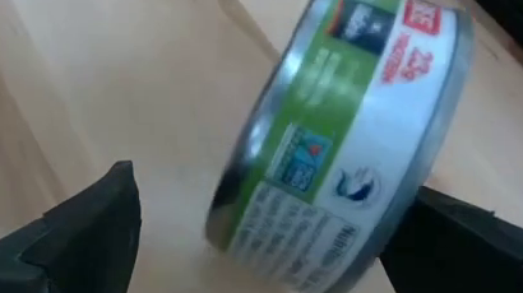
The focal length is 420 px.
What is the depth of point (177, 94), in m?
0.17
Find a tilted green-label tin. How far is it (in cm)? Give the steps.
Location: (345, 135)
Endpoints: (262, 92), (427, 177)
Apparent size = √((427 - 262)² + (177 - 92)²) = 186 px
Real size ≈ 3.6 cm
Distance = focal length × real size / apparent size = 420 × 3.6 / 186 = 8.1 cm
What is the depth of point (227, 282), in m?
0.14
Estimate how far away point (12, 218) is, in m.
0.15
